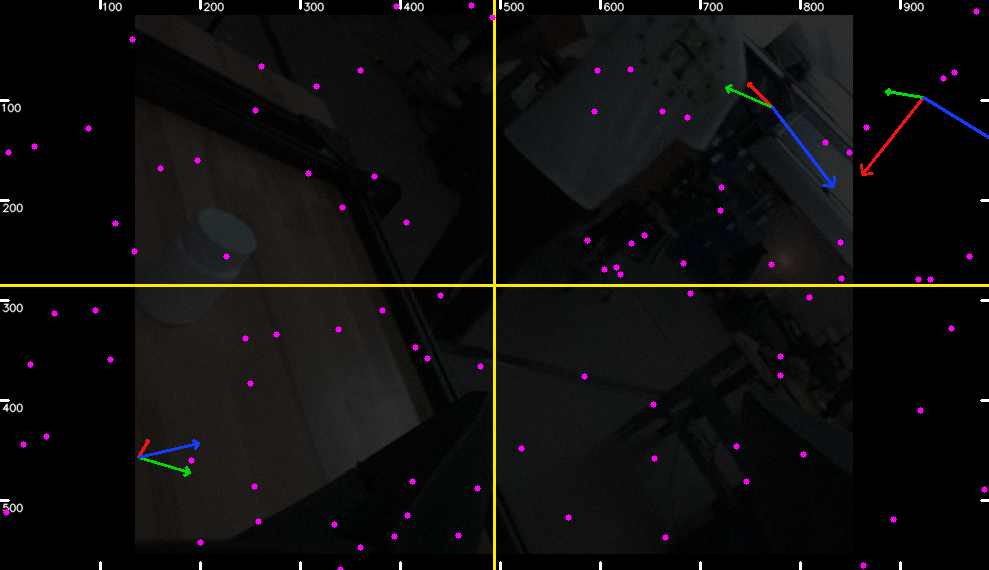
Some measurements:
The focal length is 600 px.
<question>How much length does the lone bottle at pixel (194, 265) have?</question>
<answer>The length of the lone bottle at pixel (194, 265) is about 0.08 m.</answer>
